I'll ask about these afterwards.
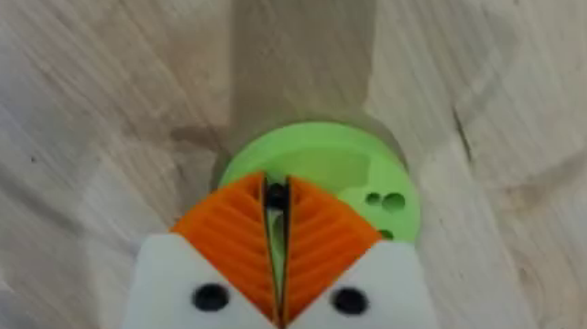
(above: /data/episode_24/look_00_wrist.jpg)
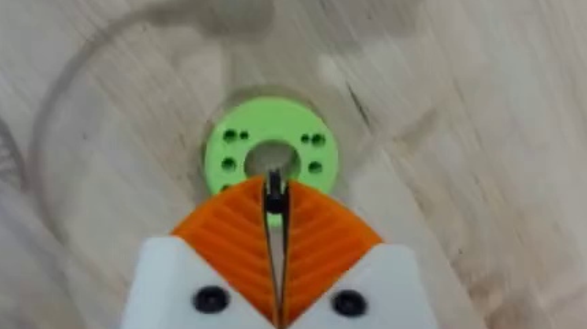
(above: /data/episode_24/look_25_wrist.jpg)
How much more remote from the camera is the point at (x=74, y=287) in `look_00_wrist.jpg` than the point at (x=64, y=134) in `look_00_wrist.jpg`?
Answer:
About 4.4 centimetres.
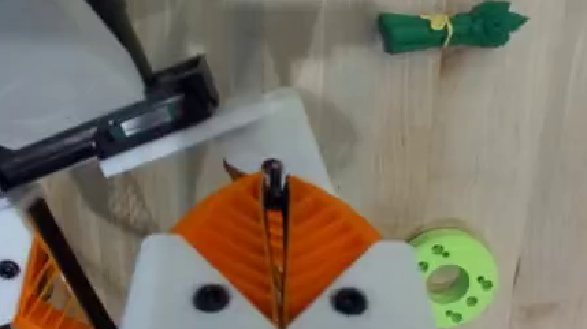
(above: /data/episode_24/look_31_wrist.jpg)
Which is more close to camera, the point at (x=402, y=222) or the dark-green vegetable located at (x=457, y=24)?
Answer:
The nearer one is the dark-green vegetable located at (x=457, y=24).
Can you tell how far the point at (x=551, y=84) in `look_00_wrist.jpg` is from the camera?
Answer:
20.9 centimetres or so.
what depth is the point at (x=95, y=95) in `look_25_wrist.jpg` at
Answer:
Roughly 31.6 centimetres from the viewpoint.
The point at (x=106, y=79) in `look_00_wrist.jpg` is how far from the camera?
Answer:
Around 19.3 centimetres.
